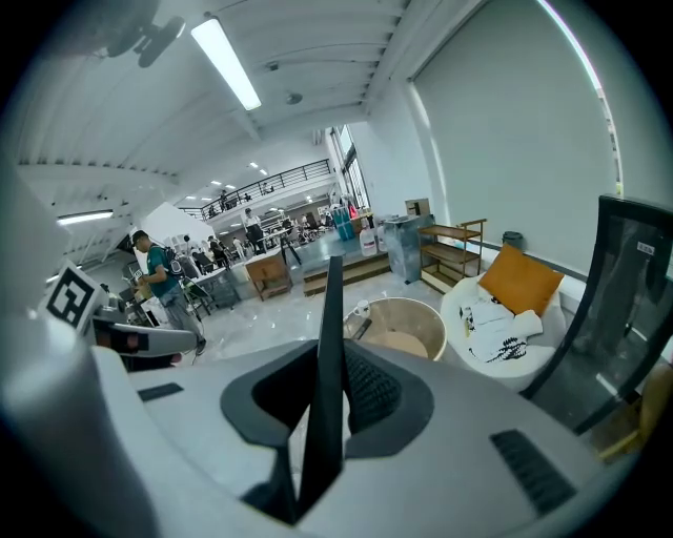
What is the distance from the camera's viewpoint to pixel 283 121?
2.047 m

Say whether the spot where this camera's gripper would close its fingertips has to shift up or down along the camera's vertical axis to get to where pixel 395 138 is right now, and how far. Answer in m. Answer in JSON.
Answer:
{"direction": "up", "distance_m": 1.889}

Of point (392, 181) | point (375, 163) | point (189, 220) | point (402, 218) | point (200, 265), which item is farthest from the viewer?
point (189, 220)

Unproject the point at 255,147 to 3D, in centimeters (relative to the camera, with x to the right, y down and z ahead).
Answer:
(-140.6, -204.8, 222.5)

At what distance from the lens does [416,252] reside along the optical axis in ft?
6.014

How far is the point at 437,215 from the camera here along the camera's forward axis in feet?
5.734

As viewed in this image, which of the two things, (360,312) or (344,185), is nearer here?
(360,312)

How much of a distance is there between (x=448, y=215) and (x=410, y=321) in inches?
62.37

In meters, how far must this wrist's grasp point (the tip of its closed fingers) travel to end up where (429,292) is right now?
1.916

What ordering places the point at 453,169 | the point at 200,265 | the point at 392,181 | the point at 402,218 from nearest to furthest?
the point at 453,169, the point at 402,218, the point at 392,181, the point at 200,265

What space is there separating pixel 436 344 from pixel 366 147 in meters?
3.619

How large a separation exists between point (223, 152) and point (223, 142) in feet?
0.660

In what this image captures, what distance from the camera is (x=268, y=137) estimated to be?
7.001ft

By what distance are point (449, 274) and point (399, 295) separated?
687 mm

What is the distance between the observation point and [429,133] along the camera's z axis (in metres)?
1.429

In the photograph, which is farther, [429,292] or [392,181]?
[392,181]

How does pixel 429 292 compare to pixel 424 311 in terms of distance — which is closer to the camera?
pixel 424 311

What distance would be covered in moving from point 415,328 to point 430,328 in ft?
0.448

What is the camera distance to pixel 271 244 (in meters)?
3.805

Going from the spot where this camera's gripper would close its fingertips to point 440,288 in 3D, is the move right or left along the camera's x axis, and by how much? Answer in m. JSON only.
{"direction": "right", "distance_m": 1.153}

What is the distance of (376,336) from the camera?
108.5 cm

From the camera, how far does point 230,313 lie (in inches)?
101.12

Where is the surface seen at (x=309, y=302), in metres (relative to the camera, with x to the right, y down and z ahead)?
(-0.380, 0.550, 2.277)

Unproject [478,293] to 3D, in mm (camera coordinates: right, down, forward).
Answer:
(1135, 230, 995)

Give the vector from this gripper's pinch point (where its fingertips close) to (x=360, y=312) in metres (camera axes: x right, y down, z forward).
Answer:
(0.159, 0.244, 0.844)

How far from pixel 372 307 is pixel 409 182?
1938 mm

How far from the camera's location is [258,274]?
255.7 cm
